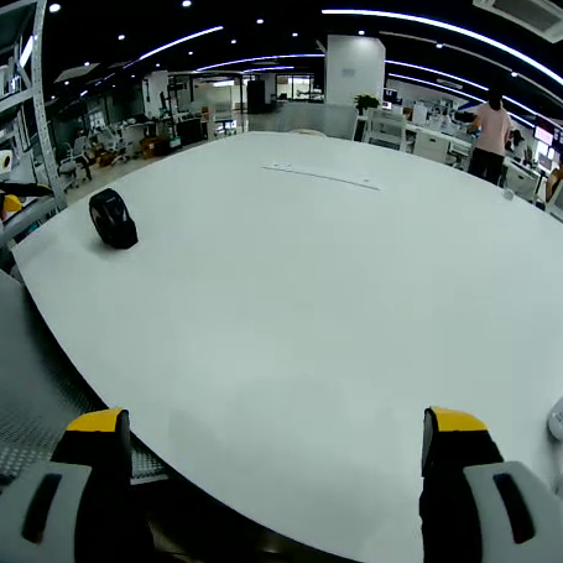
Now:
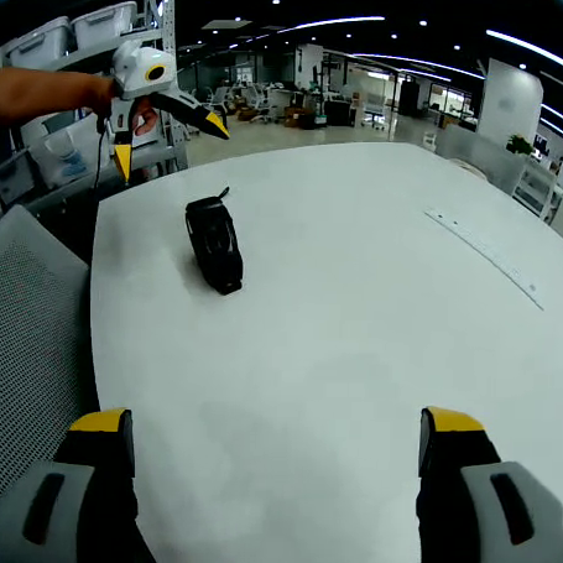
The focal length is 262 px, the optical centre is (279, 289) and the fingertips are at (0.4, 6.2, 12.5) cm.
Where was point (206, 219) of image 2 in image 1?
[104, 198]
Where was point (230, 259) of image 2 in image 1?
[127, 225]
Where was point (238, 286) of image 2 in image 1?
[137, 240]
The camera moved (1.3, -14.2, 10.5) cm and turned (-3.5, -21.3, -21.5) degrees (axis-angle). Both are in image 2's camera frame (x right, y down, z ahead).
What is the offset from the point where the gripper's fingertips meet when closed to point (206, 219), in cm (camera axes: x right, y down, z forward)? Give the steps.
Same point in image 1: (104, 198)
Lens distortion: too large to triangulate
Depth: about 25.5 cm
Right of the camera: about -7.5 cm
Down from the camera: about -7.2 cm
From the fingertips = (right, down, depth) - fingertips = (-7.5, -7.2, 25.5) - (0.4, 6.2, 12.5) = (-7.9, -13.4, 13.0) cm
Between the fingers? no
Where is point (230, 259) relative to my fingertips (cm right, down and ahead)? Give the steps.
Same point in image 1: (127, 225)
Lens distortion: too large to triangulate
Depth: about 27.3 cm
Right of the camera = (x - centre x) * depth / focal length = (230 - 279) * 27.3 / 262 = -5.1 cm
Down from the camera = (y - centre y) * depth / focal length = (259 - 289) * 27.3 / 262 = -3.1 cm
From the fingertips = (right, down, depth) - fingertips = (-5.1, -3.1, 27.3) - (0.4, 6.2, 12.5) = (-5.5, -9.3, 14.8) cm
Between the fingers? no
